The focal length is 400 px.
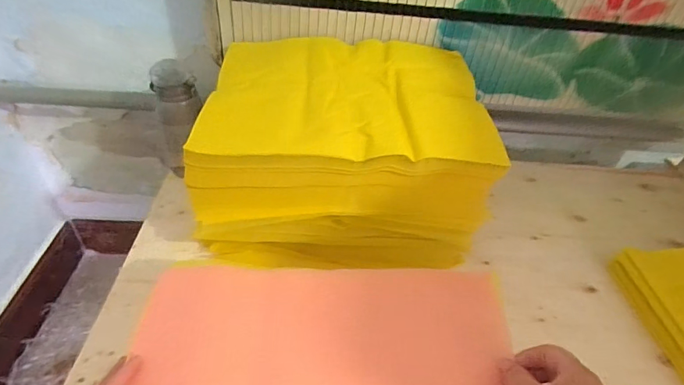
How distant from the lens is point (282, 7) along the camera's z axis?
609 millimetres

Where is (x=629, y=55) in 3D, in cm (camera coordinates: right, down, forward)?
(49.3, -23.5, 68.5)

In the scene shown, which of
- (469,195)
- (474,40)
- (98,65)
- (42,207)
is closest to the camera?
(469,195)

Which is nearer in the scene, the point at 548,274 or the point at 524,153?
the point at 548,274

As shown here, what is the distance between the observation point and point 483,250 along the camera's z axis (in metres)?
0.622

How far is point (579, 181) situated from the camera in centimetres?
77.9

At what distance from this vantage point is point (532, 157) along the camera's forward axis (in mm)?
912

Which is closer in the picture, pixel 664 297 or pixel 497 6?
pixel 664 297

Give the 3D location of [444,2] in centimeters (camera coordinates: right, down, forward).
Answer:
(15.5, -28.9, 60.7)

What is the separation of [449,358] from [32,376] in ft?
2.890

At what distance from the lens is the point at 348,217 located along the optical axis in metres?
0.505

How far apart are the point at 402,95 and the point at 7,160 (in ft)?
2.601

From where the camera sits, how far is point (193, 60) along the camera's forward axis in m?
0.762

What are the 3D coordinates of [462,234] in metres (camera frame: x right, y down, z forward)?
(0.159, 0.056, 0.529)

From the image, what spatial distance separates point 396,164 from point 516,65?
384 mm

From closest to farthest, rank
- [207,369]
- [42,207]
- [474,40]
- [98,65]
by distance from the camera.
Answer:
[207,369]
[474,40]
[98,65]
[42,207]

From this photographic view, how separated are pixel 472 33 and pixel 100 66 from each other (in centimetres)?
66.9

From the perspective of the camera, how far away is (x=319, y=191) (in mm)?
471

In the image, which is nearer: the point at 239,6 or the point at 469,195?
the point at 469,195

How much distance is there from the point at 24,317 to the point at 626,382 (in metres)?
1.064

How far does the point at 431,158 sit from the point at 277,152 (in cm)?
16.6

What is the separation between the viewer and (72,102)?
31.28 inches

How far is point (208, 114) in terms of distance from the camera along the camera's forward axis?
462mm
